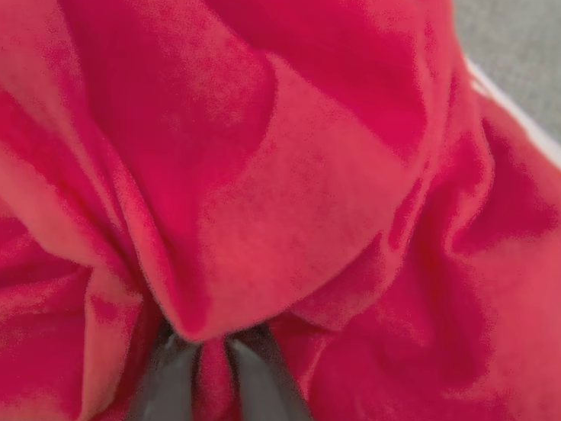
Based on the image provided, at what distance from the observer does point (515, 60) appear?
0.120 metres

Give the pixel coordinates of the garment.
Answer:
[225,150]

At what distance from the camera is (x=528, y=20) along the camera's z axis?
0.404 ft

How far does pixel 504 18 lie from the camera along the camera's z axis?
0.122m

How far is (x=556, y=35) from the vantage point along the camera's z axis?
124 millimetres
